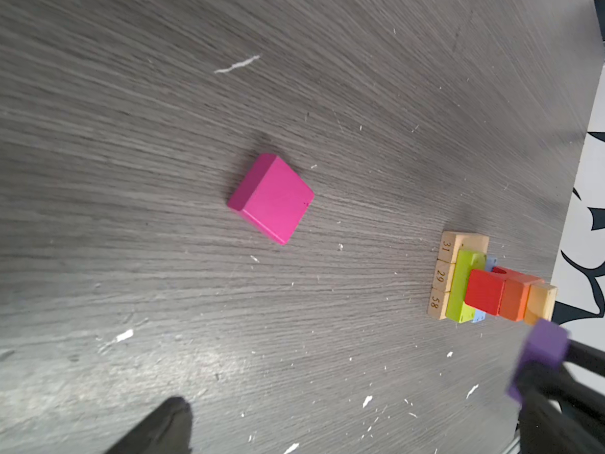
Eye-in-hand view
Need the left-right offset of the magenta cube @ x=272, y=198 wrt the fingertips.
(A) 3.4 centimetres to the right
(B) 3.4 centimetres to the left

(B) 3.4 centimetres to the left

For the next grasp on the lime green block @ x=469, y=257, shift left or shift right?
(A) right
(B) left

(A) right

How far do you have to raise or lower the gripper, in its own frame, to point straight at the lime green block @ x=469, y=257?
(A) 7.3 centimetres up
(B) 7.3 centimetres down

(B) 7.3 centimetres down

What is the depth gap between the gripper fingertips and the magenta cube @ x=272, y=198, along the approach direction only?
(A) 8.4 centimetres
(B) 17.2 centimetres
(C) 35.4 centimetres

(A) 8.4 centimetres

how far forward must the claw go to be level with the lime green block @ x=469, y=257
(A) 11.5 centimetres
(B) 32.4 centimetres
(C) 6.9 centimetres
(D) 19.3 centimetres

(D) 19.3 centimetres

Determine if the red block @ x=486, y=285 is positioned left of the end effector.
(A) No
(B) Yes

(A) No

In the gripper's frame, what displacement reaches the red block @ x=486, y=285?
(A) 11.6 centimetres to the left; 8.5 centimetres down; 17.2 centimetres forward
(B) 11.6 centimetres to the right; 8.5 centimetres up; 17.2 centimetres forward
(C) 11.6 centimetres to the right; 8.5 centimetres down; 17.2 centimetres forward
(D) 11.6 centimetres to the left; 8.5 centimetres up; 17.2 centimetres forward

(C) 11.6 centimetres to the right; 8.5 centimetres down; 17.2 centimetres forward

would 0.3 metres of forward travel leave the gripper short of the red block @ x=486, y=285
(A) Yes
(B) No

(B) No

